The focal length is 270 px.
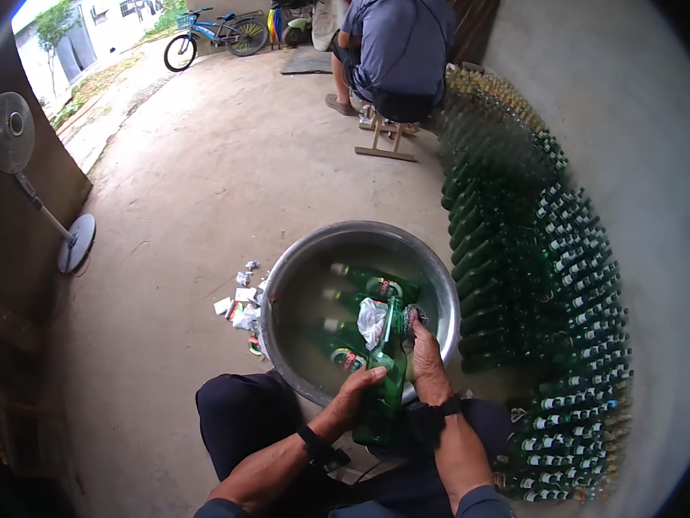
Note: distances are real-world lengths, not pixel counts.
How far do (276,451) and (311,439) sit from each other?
60mm

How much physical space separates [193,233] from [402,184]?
955mm

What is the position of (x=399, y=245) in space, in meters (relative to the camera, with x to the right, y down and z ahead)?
(0.140, -0.035, 0.677)

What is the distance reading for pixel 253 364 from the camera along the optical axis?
786 mm

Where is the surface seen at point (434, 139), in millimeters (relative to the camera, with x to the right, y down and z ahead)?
(523, -699, 1381)

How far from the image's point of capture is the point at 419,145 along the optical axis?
133.1 centimetres

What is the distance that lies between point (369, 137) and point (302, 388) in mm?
1223

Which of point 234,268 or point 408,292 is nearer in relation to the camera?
point 408,292

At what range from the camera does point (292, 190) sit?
1.143m

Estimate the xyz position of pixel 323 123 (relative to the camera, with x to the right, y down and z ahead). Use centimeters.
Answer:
(-12.0, -77.3, 137.7)

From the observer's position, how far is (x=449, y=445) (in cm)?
31.9

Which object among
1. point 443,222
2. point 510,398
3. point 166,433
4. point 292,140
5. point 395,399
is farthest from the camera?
point 292,140

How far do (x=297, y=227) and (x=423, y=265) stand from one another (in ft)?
1.866

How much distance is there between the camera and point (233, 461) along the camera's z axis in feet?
1.085

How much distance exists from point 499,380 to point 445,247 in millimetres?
596

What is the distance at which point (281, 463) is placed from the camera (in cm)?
29.8

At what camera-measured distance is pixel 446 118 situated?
1234 millimetres

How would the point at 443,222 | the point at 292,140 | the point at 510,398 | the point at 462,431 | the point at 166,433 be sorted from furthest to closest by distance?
the point at 292,140 > the point at 443,222 > the point at 510,398 > the point at 166,433 > the point at 462,431

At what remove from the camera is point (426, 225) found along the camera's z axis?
43.18 inches

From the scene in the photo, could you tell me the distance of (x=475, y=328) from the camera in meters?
0.836

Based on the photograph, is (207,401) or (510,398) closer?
(207,401)

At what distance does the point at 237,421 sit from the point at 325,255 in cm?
46.2
